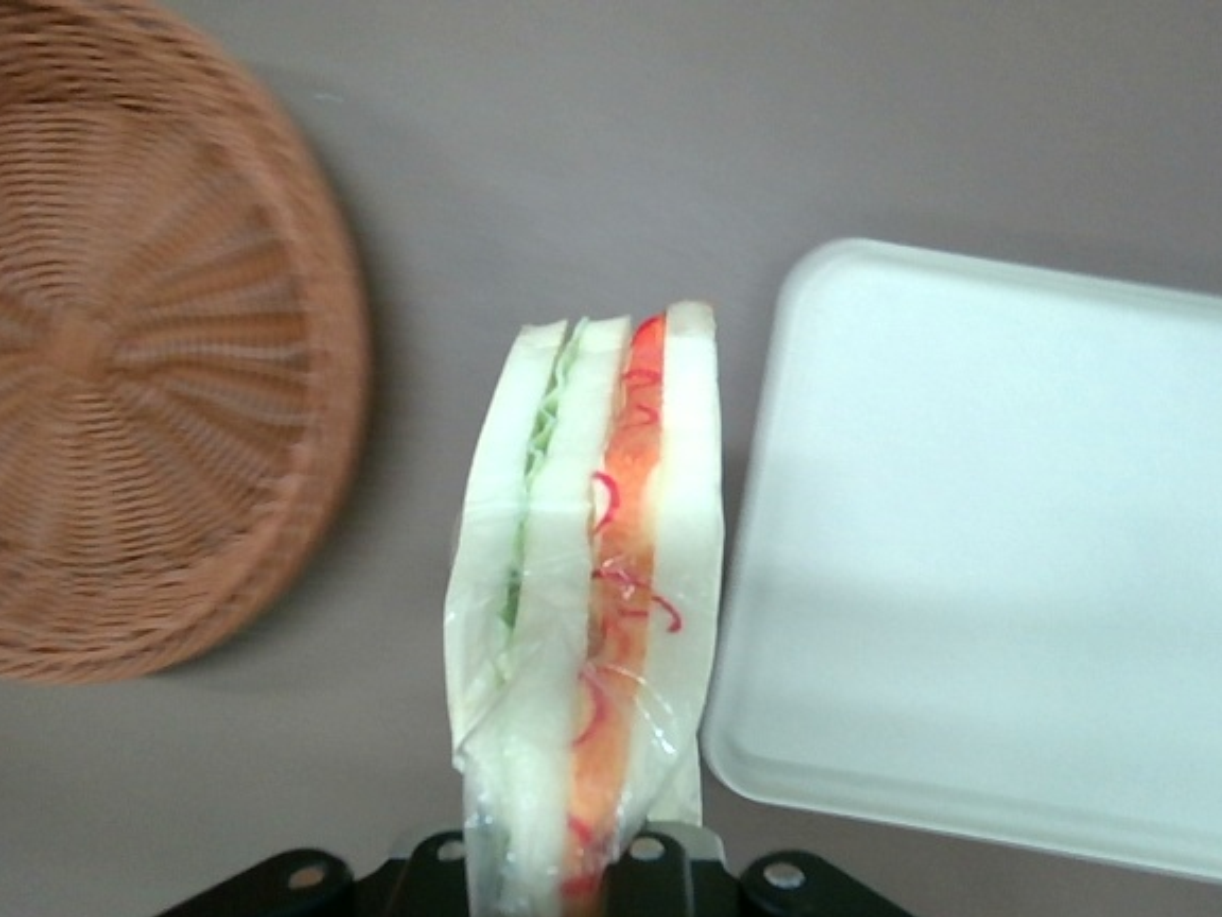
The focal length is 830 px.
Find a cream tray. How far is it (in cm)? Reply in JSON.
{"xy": [1034, 574], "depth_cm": 37.9}
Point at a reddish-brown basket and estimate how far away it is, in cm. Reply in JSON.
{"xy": [121, 342], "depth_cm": 37.7}
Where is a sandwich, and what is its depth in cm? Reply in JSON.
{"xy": [588, 616], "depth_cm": 13.0}
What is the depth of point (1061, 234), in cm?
36.2
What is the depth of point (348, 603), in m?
0.402
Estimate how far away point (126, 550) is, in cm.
39.5
